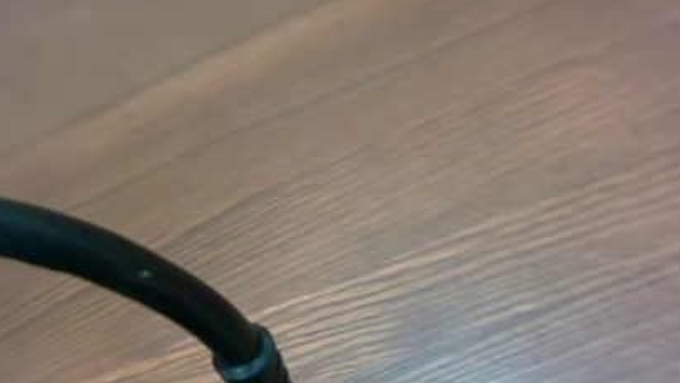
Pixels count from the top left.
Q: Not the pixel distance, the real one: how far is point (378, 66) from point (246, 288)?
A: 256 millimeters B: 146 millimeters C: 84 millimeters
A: A: 256 millimeters
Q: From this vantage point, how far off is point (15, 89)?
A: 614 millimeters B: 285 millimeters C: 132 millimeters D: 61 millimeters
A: A: 614 millimeters
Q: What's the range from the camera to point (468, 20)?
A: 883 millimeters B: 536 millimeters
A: B: 536 millimeters
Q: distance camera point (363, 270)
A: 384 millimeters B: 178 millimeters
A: A: 384 millimeters
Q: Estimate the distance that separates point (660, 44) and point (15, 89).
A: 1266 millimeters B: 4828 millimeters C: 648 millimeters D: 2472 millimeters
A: C: 648 millimeters
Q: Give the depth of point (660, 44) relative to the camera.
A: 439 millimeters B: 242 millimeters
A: A: 439 millimeters
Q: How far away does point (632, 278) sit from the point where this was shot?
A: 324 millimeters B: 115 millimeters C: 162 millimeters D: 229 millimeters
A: A: 324 millimeters
